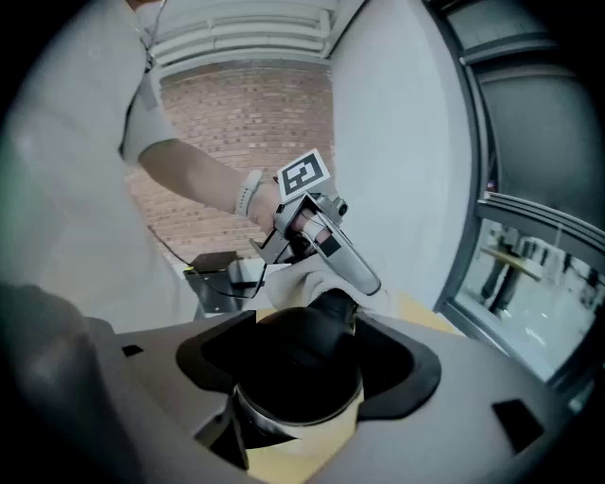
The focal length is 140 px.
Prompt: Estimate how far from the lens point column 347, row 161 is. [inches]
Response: Approximately 44.1 inches.

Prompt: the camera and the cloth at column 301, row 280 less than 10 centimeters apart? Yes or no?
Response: No

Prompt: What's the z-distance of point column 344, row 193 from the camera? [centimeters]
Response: The camera is 126.3 centimeters from point column 344, row 193.

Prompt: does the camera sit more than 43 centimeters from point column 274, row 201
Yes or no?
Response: No

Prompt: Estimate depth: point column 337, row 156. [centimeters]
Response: I'd estimate 126.8 centimeters.

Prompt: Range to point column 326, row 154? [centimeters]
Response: About 131.6 centimeters from the camera.

